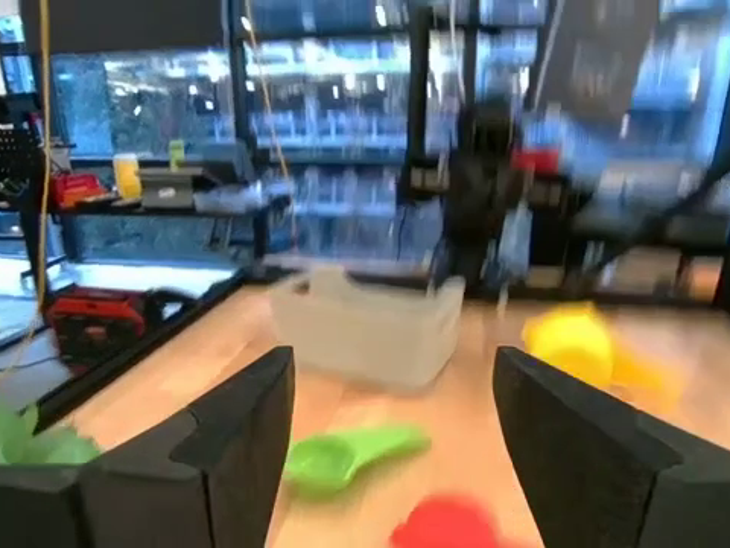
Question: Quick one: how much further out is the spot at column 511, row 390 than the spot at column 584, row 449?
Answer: 24 mm

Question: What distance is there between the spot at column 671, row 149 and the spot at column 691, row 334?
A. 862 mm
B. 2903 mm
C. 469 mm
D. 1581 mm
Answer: B. 2903 mm

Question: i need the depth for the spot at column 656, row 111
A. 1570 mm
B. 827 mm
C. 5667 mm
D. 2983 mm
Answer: D. 2983 mm

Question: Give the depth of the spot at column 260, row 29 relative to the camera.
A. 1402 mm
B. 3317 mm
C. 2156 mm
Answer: B. 3317 mm

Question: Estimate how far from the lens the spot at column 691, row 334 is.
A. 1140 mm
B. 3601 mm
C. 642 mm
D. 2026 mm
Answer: C. 642 mm

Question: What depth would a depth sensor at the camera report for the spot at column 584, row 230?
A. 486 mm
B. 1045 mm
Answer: B. 1045 mm

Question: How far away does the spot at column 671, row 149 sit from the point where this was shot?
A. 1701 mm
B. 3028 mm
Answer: B. 3028 mm

